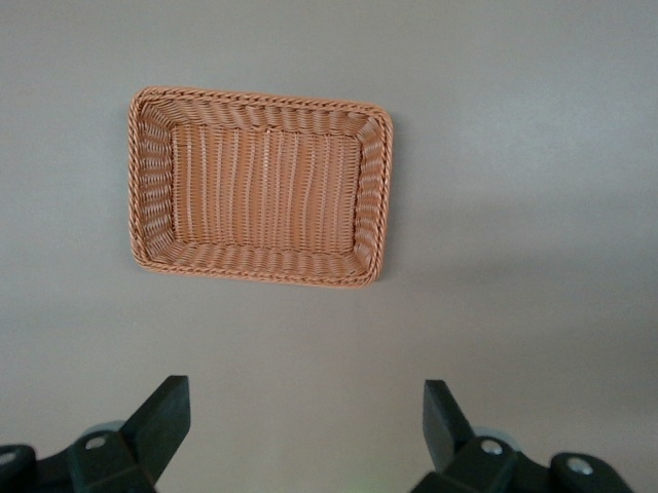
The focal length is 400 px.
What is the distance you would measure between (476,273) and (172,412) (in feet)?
1.785

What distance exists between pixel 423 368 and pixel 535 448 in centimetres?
23.6

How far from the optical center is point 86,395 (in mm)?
639

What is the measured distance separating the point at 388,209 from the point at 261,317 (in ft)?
0.846

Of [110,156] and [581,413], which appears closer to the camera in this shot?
[110,156]

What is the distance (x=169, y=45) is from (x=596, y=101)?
61.3 centimetres

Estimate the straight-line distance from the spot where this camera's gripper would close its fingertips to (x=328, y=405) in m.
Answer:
0.510

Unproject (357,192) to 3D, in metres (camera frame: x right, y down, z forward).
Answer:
(0.037, -0.086, 0.588)

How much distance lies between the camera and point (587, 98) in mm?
565

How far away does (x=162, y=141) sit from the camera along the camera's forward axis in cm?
56.8

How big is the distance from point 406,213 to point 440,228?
56 mm

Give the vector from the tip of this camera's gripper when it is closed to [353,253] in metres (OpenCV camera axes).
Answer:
(0.042, -0.059, 0.434)

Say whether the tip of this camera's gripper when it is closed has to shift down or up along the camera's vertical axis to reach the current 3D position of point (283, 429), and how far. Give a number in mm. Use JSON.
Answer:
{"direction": "down", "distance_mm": 230}

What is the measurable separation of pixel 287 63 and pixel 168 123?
0.190 m

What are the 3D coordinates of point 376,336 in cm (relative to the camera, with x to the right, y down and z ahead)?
(6.9, 13.3, 62.1)

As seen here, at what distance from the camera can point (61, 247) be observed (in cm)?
60.1

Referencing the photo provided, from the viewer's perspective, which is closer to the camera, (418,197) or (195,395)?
(418,197)

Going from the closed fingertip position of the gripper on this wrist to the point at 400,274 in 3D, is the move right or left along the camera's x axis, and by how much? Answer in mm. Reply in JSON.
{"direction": "right", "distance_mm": 114}

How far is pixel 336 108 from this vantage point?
515mm

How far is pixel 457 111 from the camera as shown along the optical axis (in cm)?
56.8

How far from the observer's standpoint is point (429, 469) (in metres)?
0.654

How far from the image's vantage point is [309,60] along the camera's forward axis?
55.8 cm

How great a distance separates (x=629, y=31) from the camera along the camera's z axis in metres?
0.551

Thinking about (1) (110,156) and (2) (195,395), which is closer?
(1) (110,156)

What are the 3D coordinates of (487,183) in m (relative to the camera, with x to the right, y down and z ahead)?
(0.229, -0.100, 0.584)
